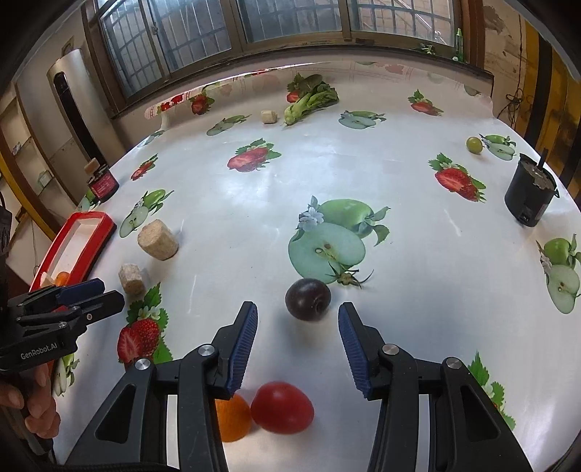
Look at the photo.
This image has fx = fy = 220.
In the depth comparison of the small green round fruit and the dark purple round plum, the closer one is the dark purple round plum.
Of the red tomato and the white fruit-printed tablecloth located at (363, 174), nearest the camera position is the red tomato.
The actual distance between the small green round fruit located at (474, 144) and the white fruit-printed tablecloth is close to 8.1 inches.
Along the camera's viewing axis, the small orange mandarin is 3.6 inches out.
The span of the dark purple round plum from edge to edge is 1.1 inches.
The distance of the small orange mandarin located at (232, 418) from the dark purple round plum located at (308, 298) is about 3.3 inches.
